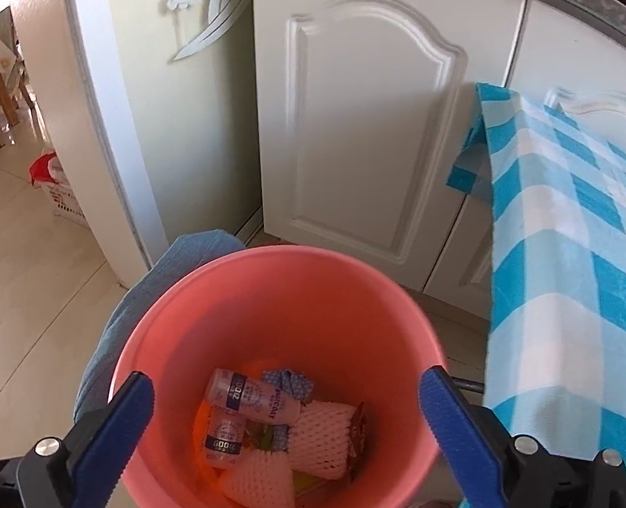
What's the distance to the spot at (364, 386) from the camera position? Reply in plain English. Answer: Roughly 327 millimeters.
What's the distance to the spot at (492, 437) from the camera position? Reply in plain English. Answer: Roughly 70 millimeters.
What's the distance to the spot at (258, 476) from the camera position? Reply in plain English. Answer: Roughly 294 millimeters.
